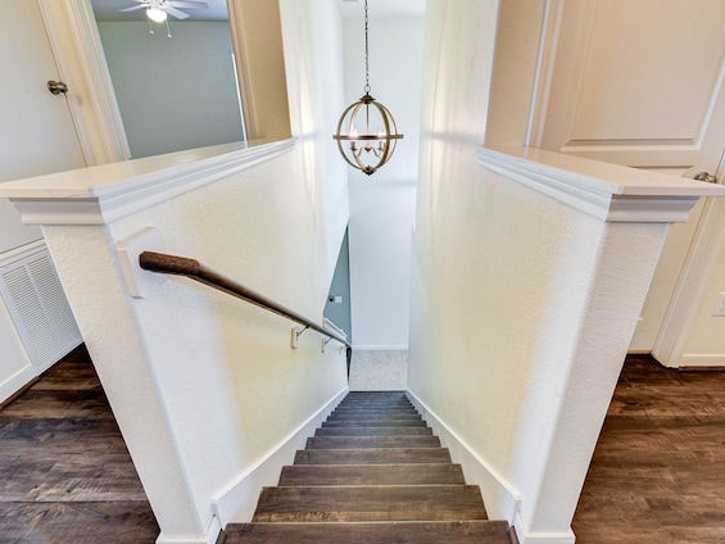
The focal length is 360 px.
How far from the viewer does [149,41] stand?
14.7 ft

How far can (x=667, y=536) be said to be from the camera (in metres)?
1.12

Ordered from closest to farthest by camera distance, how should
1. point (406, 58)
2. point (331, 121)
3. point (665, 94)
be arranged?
point (665, 94), point (331, 121), point (406, 58)

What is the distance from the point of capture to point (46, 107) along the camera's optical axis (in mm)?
2040

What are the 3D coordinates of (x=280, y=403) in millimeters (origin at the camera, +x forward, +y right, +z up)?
(1729, -383, -622)

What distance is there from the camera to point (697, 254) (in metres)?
1.68

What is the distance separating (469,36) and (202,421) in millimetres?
1789

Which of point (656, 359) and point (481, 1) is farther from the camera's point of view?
point (656, 359)

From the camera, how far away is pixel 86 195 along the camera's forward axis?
2.06 ft

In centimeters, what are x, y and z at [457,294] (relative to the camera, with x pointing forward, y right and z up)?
(184, 49, -12)

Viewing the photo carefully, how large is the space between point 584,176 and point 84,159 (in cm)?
266

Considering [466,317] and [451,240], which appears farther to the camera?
[451,240]

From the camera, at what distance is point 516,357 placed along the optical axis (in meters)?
1.09

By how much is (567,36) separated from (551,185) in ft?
2.86

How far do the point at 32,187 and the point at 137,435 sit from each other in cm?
61

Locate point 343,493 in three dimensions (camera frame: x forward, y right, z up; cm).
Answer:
(144, -7, -88)

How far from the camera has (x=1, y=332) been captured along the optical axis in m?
1.87

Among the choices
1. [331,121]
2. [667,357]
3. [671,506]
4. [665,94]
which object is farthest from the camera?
[331,121]

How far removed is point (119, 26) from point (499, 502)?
19.4 ft

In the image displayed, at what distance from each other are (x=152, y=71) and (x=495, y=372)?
532 centimetres

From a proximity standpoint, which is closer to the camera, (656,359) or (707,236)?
(707,236)

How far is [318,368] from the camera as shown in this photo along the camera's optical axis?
2.82 metres

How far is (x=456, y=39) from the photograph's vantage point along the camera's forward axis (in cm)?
184
